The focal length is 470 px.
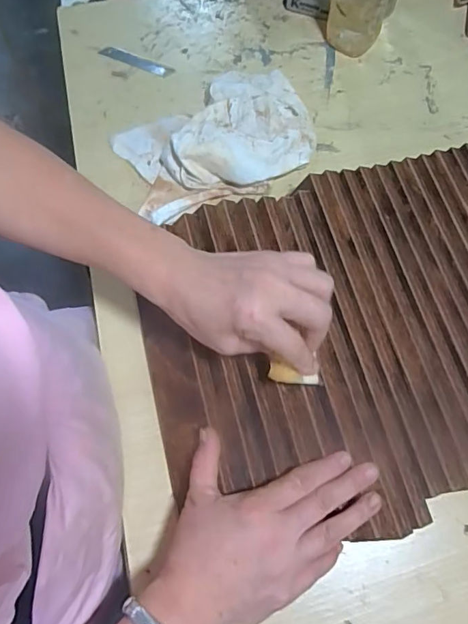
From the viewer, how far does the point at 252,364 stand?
409mm

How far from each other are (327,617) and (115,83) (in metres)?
0.615

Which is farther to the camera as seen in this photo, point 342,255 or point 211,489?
point 342,255

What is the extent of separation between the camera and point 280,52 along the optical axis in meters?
0.584

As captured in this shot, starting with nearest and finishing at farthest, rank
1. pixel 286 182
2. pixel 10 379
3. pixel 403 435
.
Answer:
pixel 10 379 → pixel 403 435 → pixel 286 182

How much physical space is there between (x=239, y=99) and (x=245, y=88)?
1.6 centimetres

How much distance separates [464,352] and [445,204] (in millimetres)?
153

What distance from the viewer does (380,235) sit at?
444 mm

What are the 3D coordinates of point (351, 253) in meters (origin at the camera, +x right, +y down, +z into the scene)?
(0.116, -0.059, 0.439)

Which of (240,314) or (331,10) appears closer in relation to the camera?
(240,314)

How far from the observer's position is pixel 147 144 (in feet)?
1.777

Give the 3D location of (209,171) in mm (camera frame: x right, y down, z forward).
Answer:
(-25, -156, 501)

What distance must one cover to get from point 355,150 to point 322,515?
40.1 centimetres

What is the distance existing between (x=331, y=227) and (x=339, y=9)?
0.307m

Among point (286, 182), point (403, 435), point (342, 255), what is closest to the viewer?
point (403, 435)

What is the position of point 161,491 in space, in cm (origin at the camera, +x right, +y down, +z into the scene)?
(-6.2, 15.7, 44.2)

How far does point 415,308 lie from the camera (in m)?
0.418

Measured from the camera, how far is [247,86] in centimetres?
53.3

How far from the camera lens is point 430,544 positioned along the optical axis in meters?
0.414

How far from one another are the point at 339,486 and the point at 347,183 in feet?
0.934

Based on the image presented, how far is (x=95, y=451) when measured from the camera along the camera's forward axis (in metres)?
0.363

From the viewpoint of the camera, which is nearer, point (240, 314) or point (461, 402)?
point (240, 314)

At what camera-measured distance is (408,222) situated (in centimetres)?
44.5
